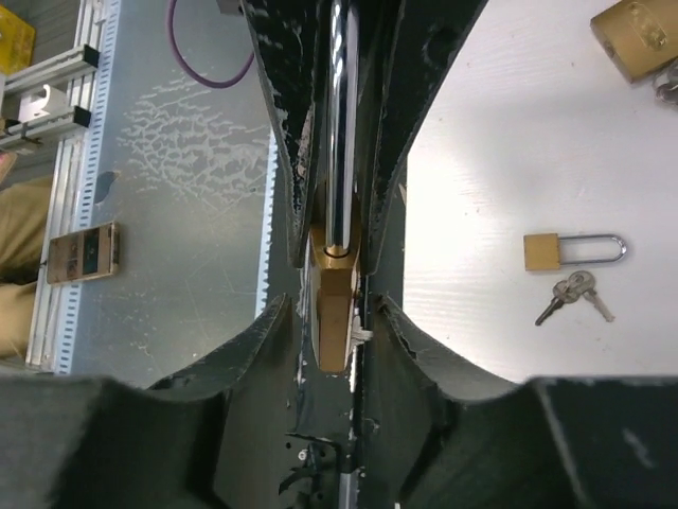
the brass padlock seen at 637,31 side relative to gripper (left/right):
Right.
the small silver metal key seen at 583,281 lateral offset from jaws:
19.8 centimeters right.
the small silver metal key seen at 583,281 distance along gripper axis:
11.0 centimeters.
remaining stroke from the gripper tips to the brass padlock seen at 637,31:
26.1 centimeters.
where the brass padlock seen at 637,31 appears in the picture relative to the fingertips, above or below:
Above.
